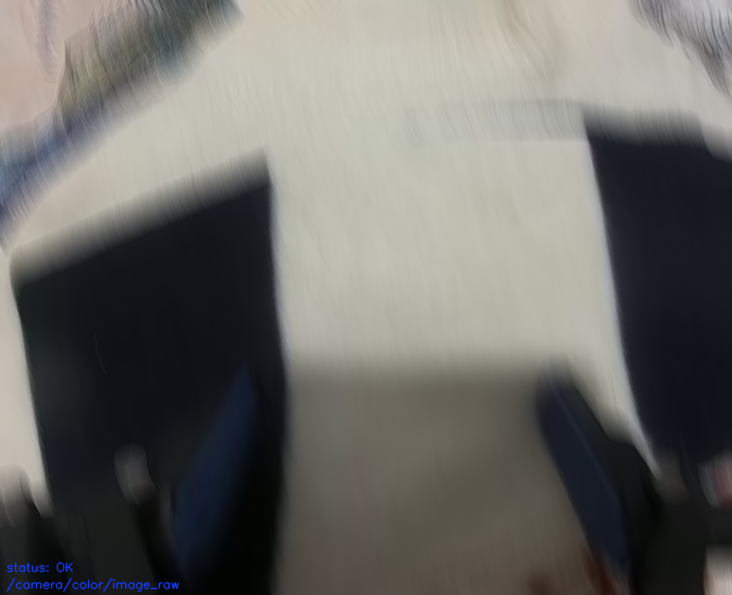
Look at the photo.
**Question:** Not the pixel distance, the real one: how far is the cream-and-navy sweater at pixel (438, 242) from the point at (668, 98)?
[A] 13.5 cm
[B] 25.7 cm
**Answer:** A

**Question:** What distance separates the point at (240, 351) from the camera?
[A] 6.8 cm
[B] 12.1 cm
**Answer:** B

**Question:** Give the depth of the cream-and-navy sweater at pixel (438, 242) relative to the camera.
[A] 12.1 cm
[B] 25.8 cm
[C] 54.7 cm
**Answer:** A

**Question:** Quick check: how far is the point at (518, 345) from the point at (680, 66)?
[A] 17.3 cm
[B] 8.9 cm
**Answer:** A

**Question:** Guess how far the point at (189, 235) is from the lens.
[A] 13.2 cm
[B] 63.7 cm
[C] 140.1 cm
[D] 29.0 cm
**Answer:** A

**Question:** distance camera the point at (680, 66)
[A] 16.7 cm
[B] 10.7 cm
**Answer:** A

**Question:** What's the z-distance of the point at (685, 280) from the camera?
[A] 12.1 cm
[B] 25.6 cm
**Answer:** A

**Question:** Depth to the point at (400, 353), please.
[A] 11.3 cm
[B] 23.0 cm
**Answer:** A

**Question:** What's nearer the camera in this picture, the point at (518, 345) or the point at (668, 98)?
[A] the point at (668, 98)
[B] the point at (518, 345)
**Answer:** B

